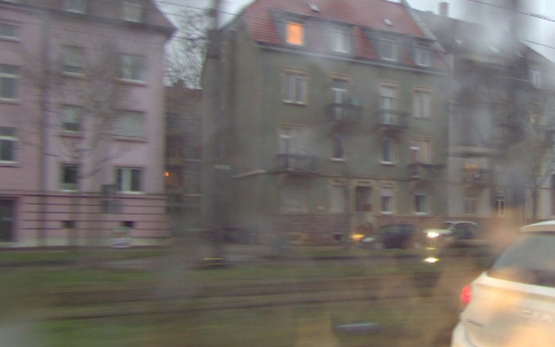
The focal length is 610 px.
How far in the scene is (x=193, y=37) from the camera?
549 centimetres

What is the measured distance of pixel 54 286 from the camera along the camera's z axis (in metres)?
11.3

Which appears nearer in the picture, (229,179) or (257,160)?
(257,160)

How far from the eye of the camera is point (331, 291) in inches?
393

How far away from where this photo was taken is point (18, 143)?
34792mm

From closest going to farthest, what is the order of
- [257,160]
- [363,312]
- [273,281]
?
1. [363,312]
2. [273,281]
3. [257,160]

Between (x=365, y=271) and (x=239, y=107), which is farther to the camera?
(x=239, y=107)

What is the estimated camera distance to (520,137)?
6.27m

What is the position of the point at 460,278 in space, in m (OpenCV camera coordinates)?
(0.87, 0.48, 2.83)

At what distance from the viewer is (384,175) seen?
42.6 metres

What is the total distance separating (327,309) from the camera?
8.07 metres

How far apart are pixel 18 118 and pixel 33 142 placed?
1343 millimetres

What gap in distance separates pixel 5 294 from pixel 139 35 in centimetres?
632

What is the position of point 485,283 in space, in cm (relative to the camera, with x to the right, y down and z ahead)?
(94, 48, 265)

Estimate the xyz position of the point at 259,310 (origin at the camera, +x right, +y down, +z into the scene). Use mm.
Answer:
(-221, 1724, 8093)

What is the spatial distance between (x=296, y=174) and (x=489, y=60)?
3418 cm

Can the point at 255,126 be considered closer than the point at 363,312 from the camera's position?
No

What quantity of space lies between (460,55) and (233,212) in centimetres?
3874

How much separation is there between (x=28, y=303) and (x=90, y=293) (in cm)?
114

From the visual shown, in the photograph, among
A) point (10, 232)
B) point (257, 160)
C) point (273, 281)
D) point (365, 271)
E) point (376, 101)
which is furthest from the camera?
point (376, 101)

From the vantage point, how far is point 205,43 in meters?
5.42

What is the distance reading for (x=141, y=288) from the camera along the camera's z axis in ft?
35.5

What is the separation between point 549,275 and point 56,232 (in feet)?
116
